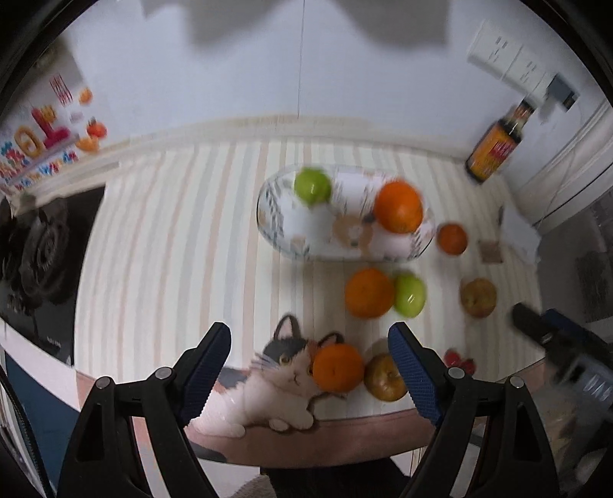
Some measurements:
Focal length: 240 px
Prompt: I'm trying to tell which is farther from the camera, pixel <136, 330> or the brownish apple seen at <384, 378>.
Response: Pixel <136, 330>

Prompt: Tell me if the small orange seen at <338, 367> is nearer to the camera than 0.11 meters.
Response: No

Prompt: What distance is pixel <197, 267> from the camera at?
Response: 32.1 centimeters

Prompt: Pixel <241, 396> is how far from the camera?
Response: 26.7 centimeters

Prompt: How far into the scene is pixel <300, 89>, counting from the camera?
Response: 31.4 centimeters

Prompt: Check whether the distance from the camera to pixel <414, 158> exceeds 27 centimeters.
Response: Yes

